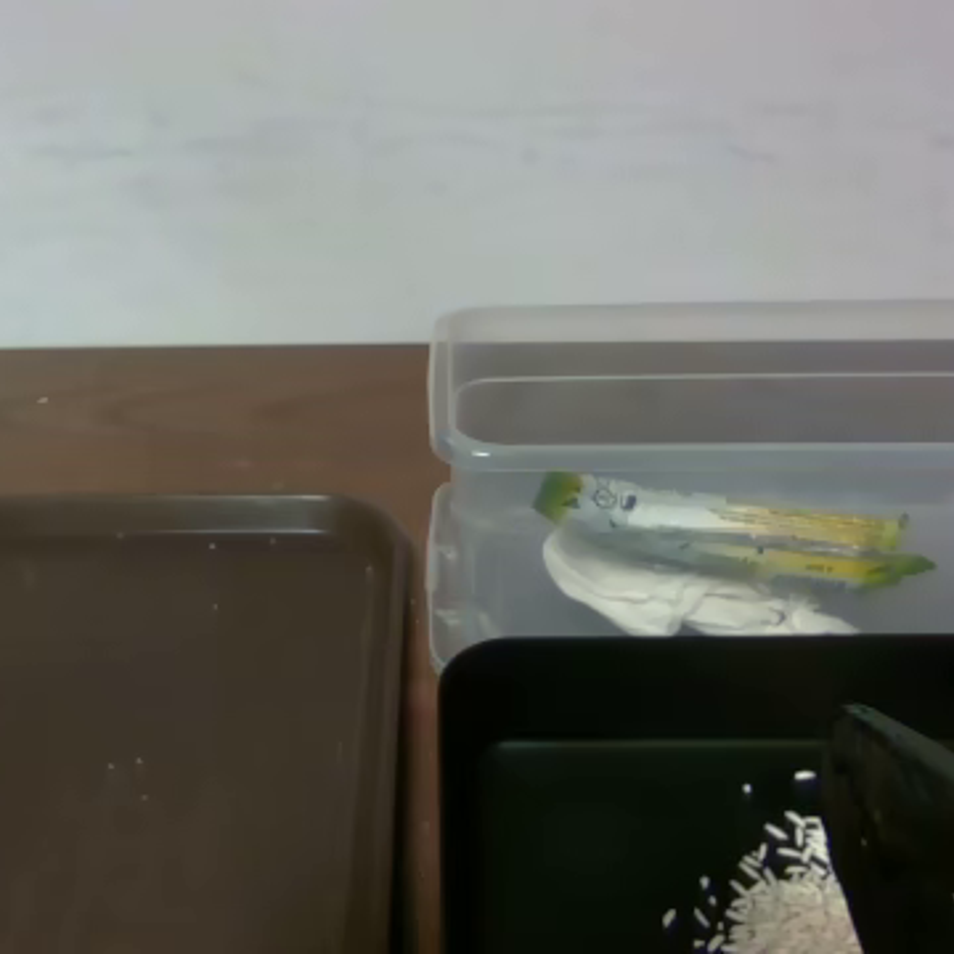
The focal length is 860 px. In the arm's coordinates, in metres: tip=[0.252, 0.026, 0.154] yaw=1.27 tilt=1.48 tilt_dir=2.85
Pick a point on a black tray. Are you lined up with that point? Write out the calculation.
Black tray: pixel (602, 703)
Where the gripper would land if it went straight down: below the picture
Offset right in the picture ≈ 0.066 m
Offset up in the picture ≈ 0.156 m
Picture right, in the arm's axes = (cos(yaw), sin(yaw)) = (cos(1.27), sin(1.27)) = (0.296, 0.955)
Picture up, in the arm's axes = (-sin(yaw), cos(yaw)) = (-0.955, 0.296)
Move = offset right * picture right + offset up * picture up = 0.066 * (0.296, 0.955) + 0.156 * (-0.955, 0.296) = (-0.129, 0.109) m
New position = tip + move = (0.252, 0.026) + (-0.129, 0.109) = (0.123, 0.135) m
Length of the move = sqrt((-0.129)^2 + 0.109^2) = 0.169 m
Lined up (within 0.02 m)? 0.169 >= 0.02, so no
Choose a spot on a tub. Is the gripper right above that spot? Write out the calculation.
Tub: pixel (812, 422)
Where the gripper would land if it went straight down: below the picture
Offset right in the picture ≈ 0.185 m
Offset up in the picture ≈ 0.281 m
Picture right, in the arm's axes = (cos(yaw), sin(yaw)) = (cos(1.27), sin(1.27)) = (0.296, 0.955)
Picture up, in the arm's axes = (-sin(yaw), cos(yaw)) = (-0.955, 0.296)
Move = offset right * picture right + offset up * picture up = 0.185 * (0.296, 0.955) + 0.281 * (-0.955, 0.296) = (-0.214, 0.260) m
New position = tip + move = (0.252, 0.026) + (-0.214, 0.260) = (0.038, 0.286) m
Length of the move = sqrt((-0.214)^2 + 0.260^2) = 0.337 m
Lined up (within 0.02 m)? 0.337 >= 0.02, so no
